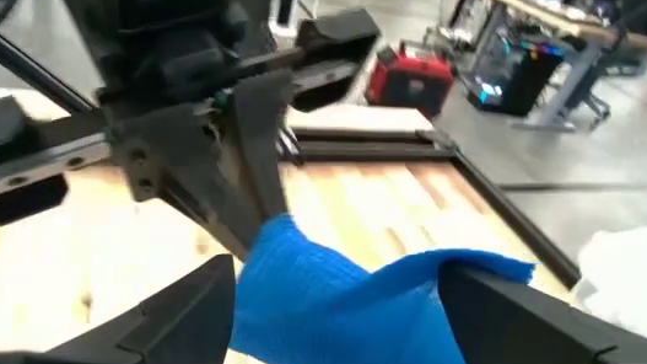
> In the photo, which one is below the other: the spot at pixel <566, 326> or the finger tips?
The spot at pixel <566, 326>
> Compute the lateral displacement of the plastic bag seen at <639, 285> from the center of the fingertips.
227 mm to the right
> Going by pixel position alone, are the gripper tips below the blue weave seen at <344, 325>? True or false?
False
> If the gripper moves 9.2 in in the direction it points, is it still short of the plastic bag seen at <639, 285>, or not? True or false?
False
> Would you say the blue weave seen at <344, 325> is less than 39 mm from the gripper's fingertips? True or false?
True
